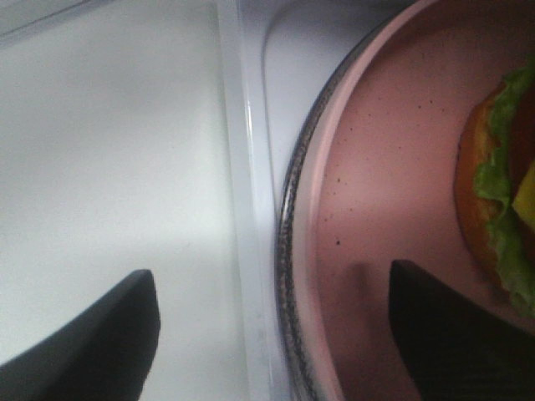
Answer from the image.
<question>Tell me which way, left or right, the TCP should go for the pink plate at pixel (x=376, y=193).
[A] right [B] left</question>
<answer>A</answer>
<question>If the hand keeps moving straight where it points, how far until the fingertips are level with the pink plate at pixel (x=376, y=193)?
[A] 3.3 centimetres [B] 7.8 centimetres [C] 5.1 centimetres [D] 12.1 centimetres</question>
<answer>C</answer>
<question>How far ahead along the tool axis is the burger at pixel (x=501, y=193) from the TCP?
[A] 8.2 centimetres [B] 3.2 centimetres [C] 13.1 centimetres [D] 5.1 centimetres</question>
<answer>B</answer>
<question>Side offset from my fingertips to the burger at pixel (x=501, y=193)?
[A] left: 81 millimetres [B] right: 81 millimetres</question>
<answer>B</answer>
